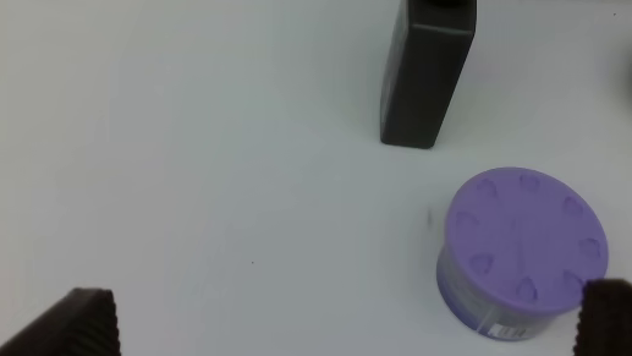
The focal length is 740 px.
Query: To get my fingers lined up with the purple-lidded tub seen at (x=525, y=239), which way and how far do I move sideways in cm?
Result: My estimate is 9.1 centimeters right.
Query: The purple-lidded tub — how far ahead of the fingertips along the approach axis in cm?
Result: Approx. 19.8 centimeters.
